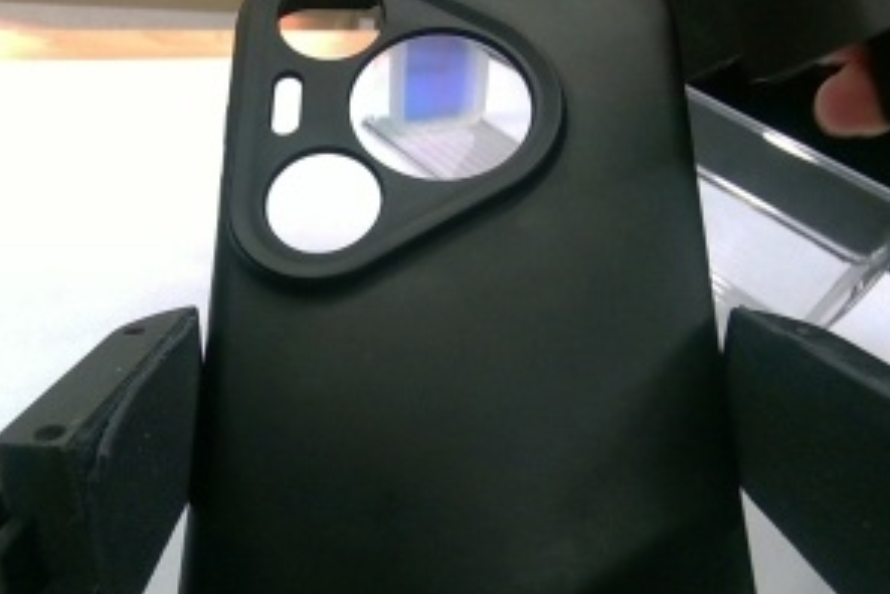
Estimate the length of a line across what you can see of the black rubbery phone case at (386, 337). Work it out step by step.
True size ≈ 6.7 cm
Opposite edges: (209, 337), (713, 337)
Size in pixels = 713 − 209 = 504 px
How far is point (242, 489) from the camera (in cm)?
8.0
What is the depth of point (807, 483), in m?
0.075
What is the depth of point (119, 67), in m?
0.356
